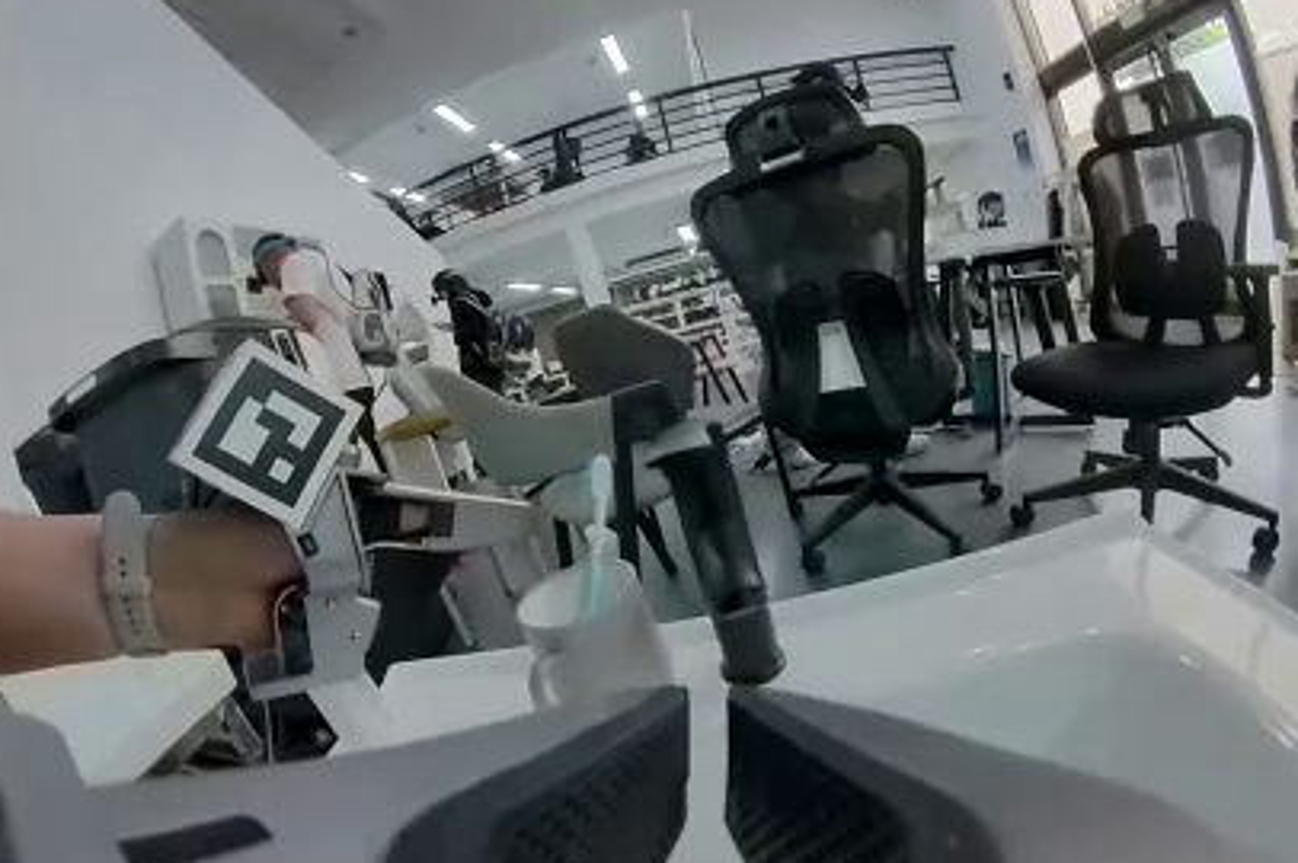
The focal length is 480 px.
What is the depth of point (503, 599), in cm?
152.2
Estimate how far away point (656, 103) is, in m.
5.03
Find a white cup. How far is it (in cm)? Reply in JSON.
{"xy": [589, 653], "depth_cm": 26.5}
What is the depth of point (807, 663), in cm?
30.6
